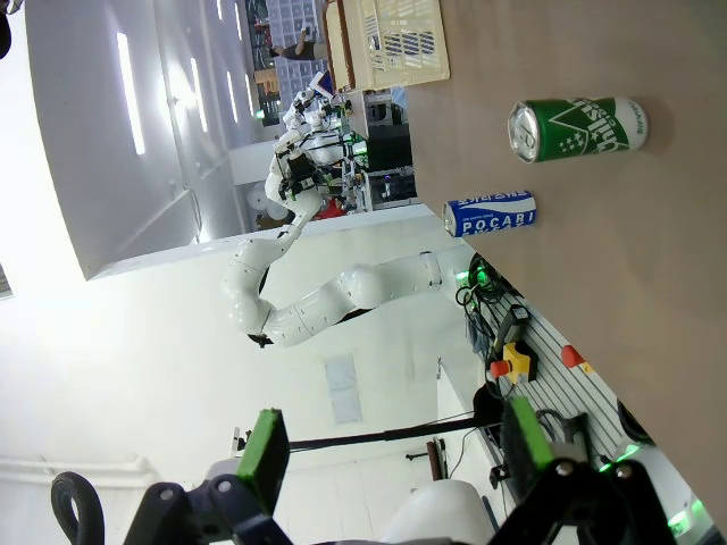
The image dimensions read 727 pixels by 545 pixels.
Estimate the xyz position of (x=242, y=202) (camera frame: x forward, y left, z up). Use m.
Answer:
(5.506, 1.776, 1.136)

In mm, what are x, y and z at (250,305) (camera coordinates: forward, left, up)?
(1061, 315, -59)

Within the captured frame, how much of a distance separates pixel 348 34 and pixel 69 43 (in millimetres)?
2300

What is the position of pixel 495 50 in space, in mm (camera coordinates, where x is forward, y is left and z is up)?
(525, -188, 347)

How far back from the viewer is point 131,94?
2574 millimetres

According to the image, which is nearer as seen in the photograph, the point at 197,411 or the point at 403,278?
the point at 403,278

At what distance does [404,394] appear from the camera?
2.583m

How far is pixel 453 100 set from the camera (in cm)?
74.9

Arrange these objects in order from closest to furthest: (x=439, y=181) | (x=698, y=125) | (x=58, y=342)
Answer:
(x=698, y=125) → (x=439, y=181) → (x=58, y=342)

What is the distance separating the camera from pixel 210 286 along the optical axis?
205.3 centimetres

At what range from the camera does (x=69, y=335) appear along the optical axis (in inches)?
79.84

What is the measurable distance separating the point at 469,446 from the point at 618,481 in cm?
118.3

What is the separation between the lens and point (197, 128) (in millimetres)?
3995

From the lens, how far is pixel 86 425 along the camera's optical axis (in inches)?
90.79

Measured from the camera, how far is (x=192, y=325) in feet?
6.976

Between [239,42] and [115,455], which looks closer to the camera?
[115,455]

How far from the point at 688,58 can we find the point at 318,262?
1.916 m

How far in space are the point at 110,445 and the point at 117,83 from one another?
8.627 ft

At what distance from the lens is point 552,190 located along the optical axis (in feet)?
1.586

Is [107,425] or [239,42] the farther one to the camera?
[239,42]

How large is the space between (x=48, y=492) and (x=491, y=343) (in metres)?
3.761

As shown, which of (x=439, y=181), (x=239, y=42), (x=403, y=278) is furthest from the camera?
(x=239, y=42)

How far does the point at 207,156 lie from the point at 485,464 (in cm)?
436.1
